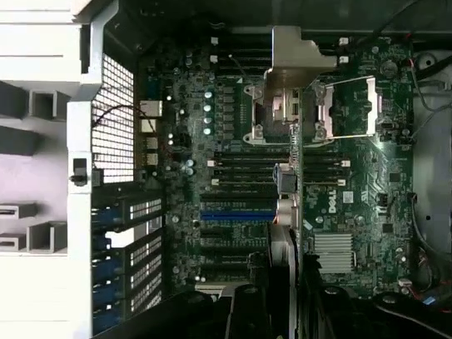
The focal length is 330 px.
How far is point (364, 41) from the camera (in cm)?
36.2
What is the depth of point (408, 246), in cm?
37.3
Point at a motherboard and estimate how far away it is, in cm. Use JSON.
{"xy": [219, 143], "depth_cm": 37.5}
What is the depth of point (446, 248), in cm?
38.5
